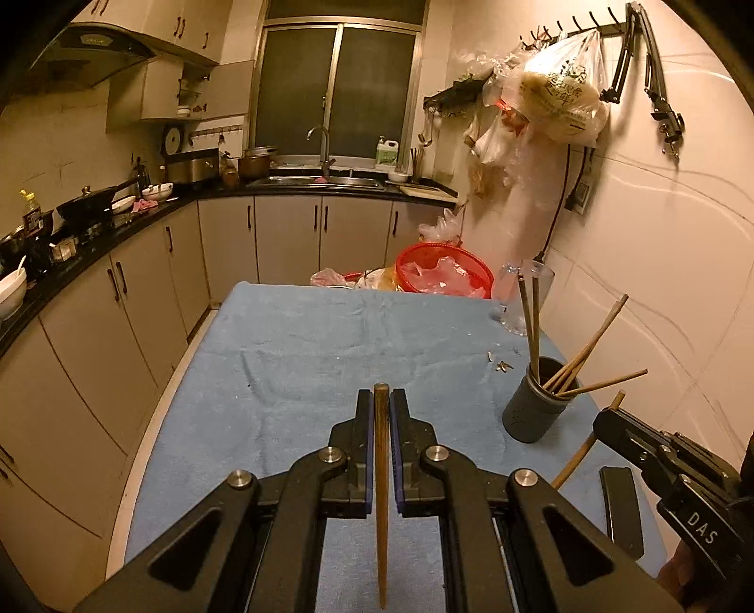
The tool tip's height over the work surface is 20.3 cm.
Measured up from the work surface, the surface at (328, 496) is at 23.0 cm.
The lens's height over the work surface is 30.5 cm.
